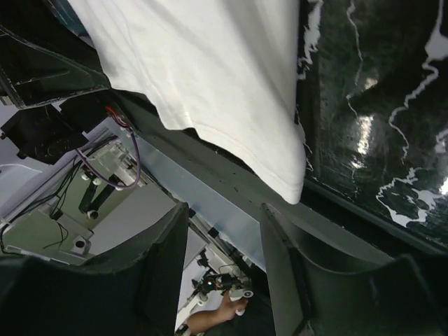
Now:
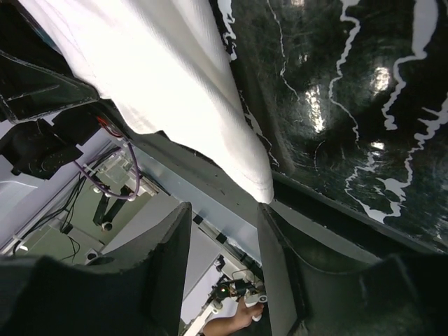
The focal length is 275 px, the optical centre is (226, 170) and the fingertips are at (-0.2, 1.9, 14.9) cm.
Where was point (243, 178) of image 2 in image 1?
[276, 179]
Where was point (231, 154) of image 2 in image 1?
[270, 157]
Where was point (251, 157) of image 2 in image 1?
[293, 162]
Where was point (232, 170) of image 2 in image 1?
[265, 171]
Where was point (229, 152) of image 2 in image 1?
[269, 156]
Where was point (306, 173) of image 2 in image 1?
[341, 179]
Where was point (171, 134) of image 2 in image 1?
[205, 132]
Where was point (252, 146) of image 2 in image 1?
[296, 153]
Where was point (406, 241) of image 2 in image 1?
[416, 244]
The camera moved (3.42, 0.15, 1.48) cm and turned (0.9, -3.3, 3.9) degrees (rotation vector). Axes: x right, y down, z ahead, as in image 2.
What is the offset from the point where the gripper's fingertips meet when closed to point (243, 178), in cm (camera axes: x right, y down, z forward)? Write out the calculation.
Same point in image 1: (276, 179)
Lens distortion: small
Without the rotation = (276, 179) rotated by (-0.9, 3.3, -3.9) degrees = (293, 179)
Parallax in x = 293 − 243 = 50 px
Pixels from centre = 293 − 226 = 67 px
Depth = (focal length × move right − pixels from centre × move ahead) / parallax = (275 × 3.42 − 67 × 1.48) / 50 = (940.5 − 99.16) / 50 = 841.34 / 50 = 16.8 cm
Right of the camera = (x − centre x) × depth / focal length = (243 − 226) × 16.8 / 275 = 1.0 cm
Down from the camera = (y − centre y) × depth / focal length = (178 − 170) × 16.8 / 275 = 0.5 cm
From the fingertips = (right, down, depth) − fingertips = (1.0, 0.5, 16.8) − (-0.2, 1.9, 14.9) = (1.2, -1.4, 1.9) cm
Would the fingertips close on that exact spot? no
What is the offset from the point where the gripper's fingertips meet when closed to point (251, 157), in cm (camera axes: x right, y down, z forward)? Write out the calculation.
Same point in image 1: (293, 162)
Lens distortion: small
Without the rotation = (293, 162) rotated by (-0.9, 3.3, -3.9) degrees = (309, 161)
Parallax in x = 309 − 251 = 58 px
Pixels from centre = 309 − 226 = 83 px
Depth = (focal length × move right − pixels from centre × move ahead) / parallax = (275 × 3.42 − 83 × 1.48) / 58 = (940.5 − 122.84) / 58 = 817.66 / 58 = 14.1 cm
Right of the camera = (x − centre x) × depth / focal length = (251 − 226) × 14.1 / 275 = 1.3 cm
Down from the camera = (y − centre y) × depth / focal length = (157 − 170) × 14.1 / 275 = -0.7 cm
From the fingertips = (right, down, depth) − fingertips = (1.3, -0.7, 14.1) − (-0.2, 1.9, 14.9) = (1.5, -2.6, -0.8) cm
Would the fingertips close on that exact spot? no
